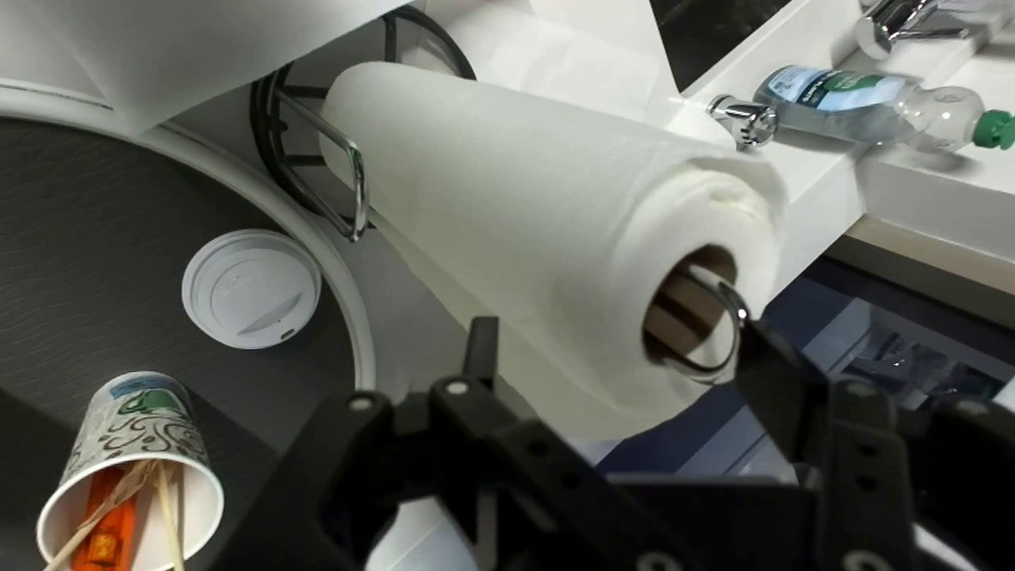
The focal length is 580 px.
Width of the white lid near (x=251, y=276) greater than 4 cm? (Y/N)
Y

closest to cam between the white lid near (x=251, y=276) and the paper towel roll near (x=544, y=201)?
paper towel roll

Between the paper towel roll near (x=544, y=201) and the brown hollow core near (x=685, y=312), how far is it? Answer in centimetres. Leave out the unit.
6.0

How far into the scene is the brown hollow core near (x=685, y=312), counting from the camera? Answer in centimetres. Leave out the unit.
19.2

